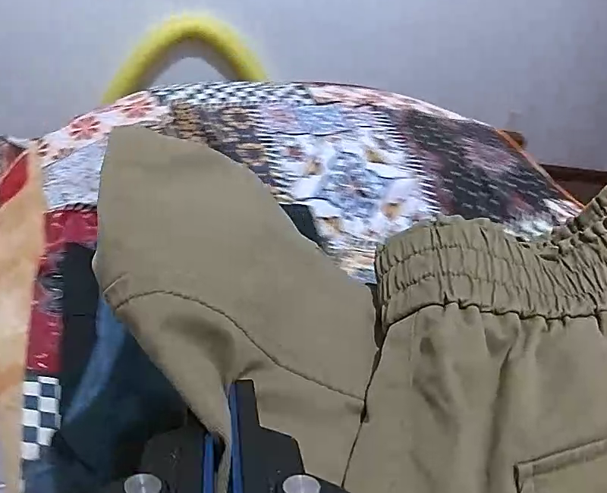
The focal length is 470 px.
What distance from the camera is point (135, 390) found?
298 millimetres

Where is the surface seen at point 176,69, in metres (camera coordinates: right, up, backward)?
(-0.356, 0.529, -1.271)

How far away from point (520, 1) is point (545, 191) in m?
1.223

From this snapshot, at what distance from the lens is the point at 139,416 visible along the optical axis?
0.932 ft

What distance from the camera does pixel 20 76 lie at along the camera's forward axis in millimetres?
1129

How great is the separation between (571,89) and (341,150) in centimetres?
168.6

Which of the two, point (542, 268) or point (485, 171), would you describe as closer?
point (542, 268)

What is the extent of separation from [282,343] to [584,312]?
0.499 ft

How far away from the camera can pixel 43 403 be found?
31.6cm

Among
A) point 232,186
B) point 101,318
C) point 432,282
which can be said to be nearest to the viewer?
point 232,186

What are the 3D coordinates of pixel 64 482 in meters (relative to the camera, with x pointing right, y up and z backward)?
(-0.146, -0.149, -0.237)

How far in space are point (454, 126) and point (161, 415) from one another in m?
0.624

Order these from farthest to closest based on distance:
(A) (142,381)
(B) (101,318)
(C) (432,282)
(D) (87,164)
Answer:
1. (D) (87,164)
2. (B) (101,318)
3. (A) (142,381)
4. (C) (432,282)

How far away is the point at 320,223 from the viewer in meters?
0.571

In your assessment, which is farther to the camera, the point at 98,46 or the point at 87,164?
the point at 98,46

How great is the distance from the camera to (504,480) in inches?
5.44

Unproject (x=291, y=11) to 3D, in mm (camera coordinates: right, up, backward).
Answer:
(-11, 701, -1272)

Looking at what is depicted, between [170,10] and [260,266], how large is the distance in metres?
1.274

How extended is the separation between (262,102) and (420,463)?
59.9 centimetres

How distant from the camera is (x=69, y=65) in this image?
116.8cm

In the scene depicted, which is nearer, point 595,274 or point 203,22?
point 595,274

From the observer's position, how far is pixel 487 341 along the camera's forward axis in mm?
177

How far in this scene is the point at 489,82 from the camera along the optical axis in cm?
161.2
